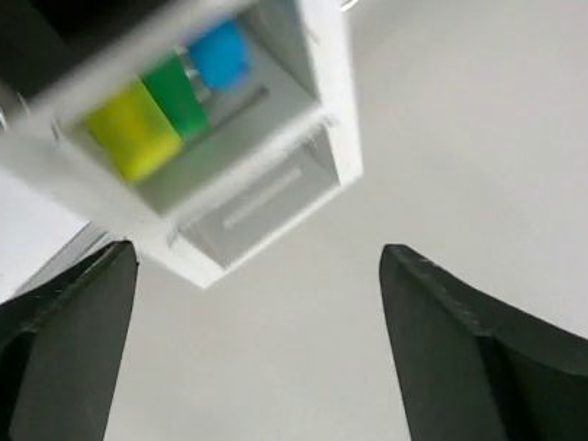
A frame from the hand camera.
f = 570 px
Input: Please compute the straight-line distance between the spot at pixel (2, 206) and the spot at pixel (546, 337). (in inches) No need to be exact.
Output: 14 in.
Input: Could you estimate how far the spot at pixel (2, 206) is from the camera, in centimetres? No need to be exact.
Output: 35 cm.
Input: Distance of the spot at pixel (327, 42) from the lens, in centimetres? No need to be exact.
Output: 18 cm.
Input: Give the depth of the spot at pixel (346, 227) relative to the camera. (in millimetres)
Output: 482 mm.
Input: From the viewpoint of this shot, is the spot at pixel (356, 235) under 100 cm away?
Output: Yes.
